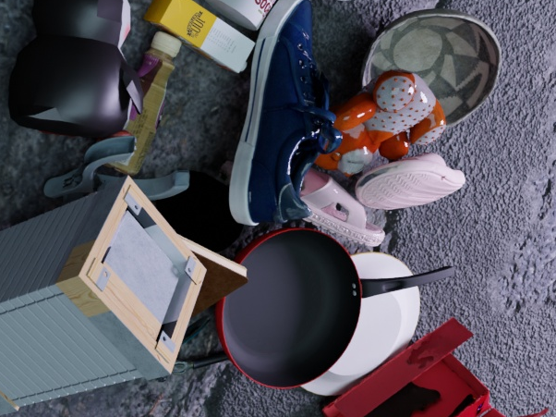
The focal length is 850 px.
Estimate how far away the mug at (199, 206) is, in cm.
103.6
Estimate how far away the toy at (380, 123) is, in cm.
105.3
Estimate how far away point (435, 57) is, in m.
1.056
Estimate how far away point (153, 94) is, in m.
0.954
